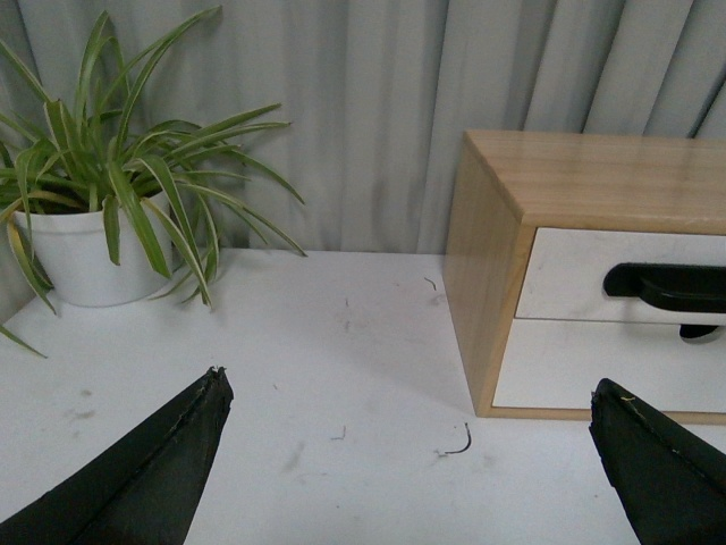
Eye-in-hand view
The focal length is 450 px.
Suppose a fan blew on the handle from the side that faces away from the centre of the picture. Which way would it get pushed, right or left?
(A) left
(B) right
A
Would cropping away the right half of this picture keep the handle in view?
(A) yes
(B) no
B
